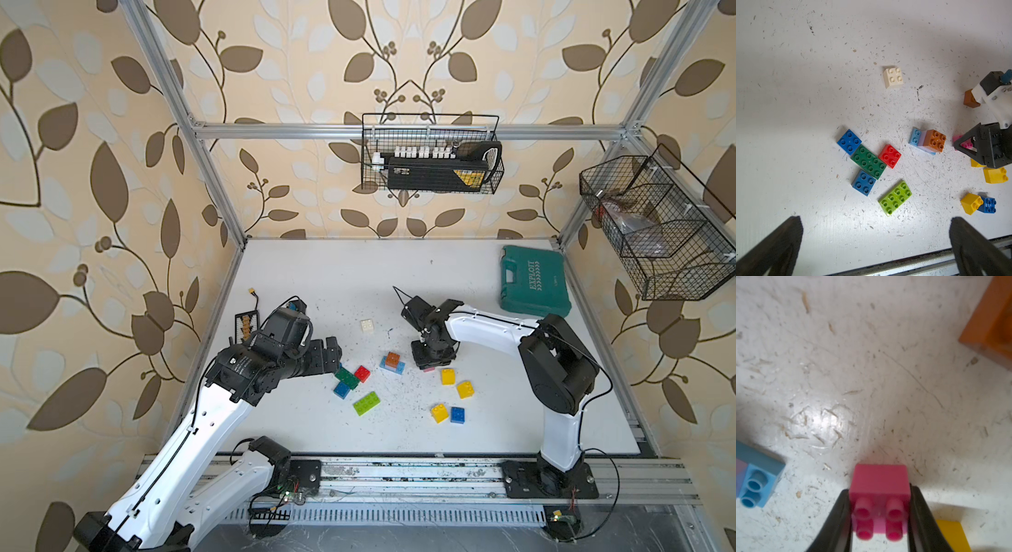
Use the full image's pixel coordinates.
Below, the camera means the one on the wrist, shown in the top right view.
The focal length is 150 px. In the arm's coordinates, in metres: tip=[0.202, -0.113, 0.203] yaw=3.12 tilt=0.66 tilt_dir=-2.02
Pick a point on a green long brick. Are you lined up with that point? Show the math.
Green long brick: at (868, 162)
Going straight down, the gripper lands at: (842, 181)
Offset right in the picture ~ 0.045 m
Offset up in the picture ~ 0.031 m
Picture right, in the arm's axes = (cos(yaw), sin(yaw)) = (cos(3.12), sin(3.12)) = (-1.000, 0.022)
Picture up, in the arm's axes = (-sin(yaw), cos(yaw)) = (-0.022, -1.000)
Move = offset right * picture right + offset up * picture up = 0.045 * (-1.000, 0.022) + 0.031 * (-0.022, -1.000) = (-0.046, -0.030) m
Goal = tip + move = (0.202, -0.113) + (-0.046, -0.030) = (0.156, -0.143) m
Length of the move = sqrt((-0.046)**2 + (-0.030)**2) = 0.055 m
Lined up (within 0.02 m)? 0.055 >= 0.02, so no
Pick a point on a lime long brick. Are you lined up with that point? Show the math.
Lime long brick: at (895, 197)
Going straight down, the gripper lands at: (842, 181)
Offset right in the picture ~ 0.098 m
Offset up in the picture ~ -0.030 m
Picture right, in the arm's axes = (cos(yaw), sin(yaw)) = (cos(3.12), sin(3.12)) = (-1.000, 0.022)
Picture up, in the arm's axes = (-sin(yaw), cos(yaw)) = (-0.022, -1.000)
Move = offset right * picture right + offset up * picture up = 0.098 * (-1.000, 0.022) + (-0.030) * (-0.022, -1.000) = (-0.097, 0.032) m
Goal = tip + move = (0.202, -0.113) + (-0.097, 0.032) = (0.105, -0.081) m
Length of the move = sqrt((-0.097)**2 + 0.032**2) = 0.102 m
Lined up (within 0.02 m)? 0.102 >= 0.02, so no
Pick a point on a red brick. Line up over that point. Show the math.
Red brick: at (889, 156)
Going straight down, the gripper lands at: (842, 181)
Offset right in the picture ~ 0.082 m
Offset up in the picture ~ 0.042 m
Picture right, in the arm's axes = (cos(yaw), sin(yaw)) = (cos(3.12), sin(3.12)) = (-1.000, 0.022)
Picture up, in the arm's axes = (-sin(yaw), cos(yaw)) = (-0.022, -1.000)
Move = offset right * picture right + offset up * picture up = 0.082 * (-1.000, 0.022) + 0.042 * (-0.022, -1.000) = (-0.083, -0.040) m
Goal = tip + move = (0.202, -0.113) + (-0.083, -0.040) = (0.119, -0.153) m
Length of the move = sqrt((-0.083)**2 + (-0.040)**2) = 0.092 m
Lined up before the move (within 0.02 m)? 0.092 >= 0.02, so no
